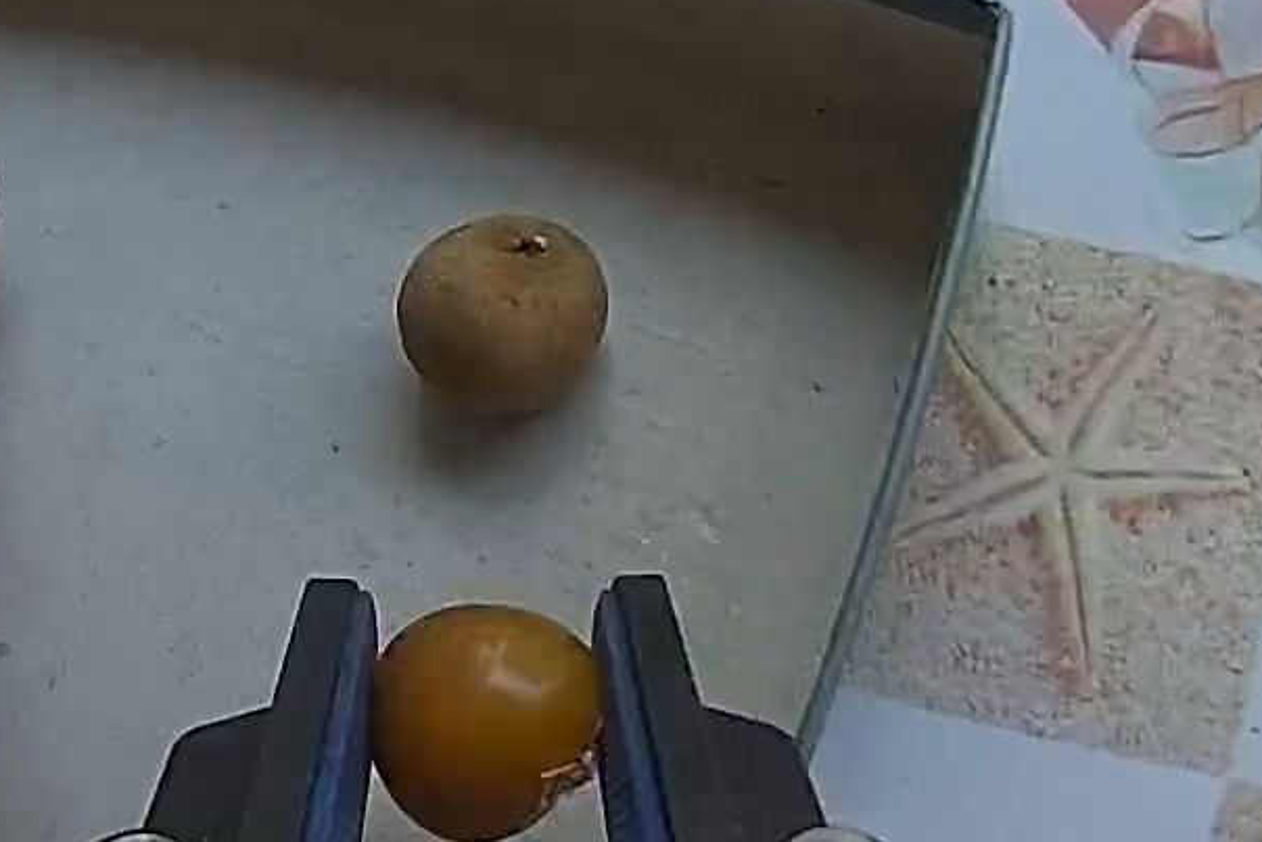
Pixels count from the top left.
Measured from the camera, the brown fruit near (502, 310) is 15.1 cm away.
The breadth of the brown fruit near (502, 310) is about 2.5 cm.
